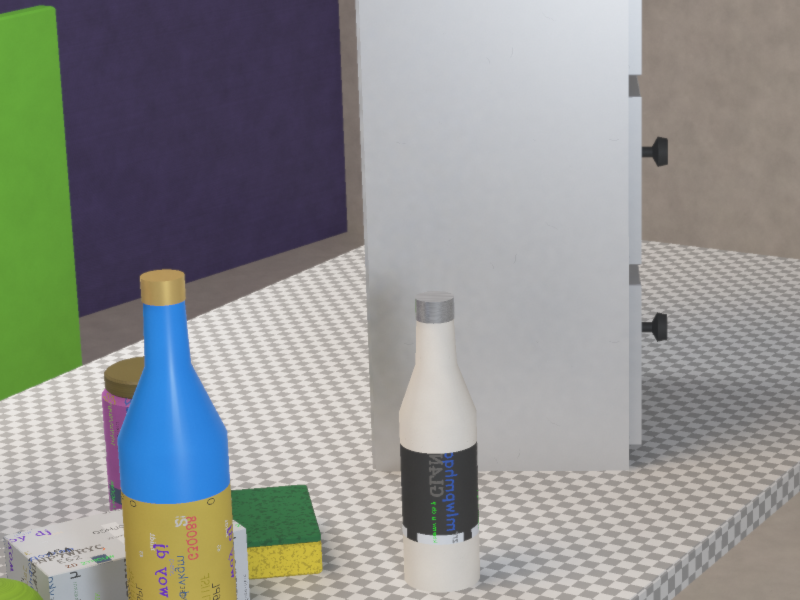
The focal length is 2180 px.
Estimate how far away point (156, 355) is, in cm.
147.8
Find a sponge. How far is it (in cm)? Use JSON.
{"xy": [279, 531], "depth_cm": 173.4}
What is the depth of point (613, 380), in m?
1.910
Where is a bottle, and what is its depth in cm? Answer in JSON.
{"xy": [438, 458], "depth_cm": 166.2}
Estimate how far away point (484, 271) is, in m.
1.890
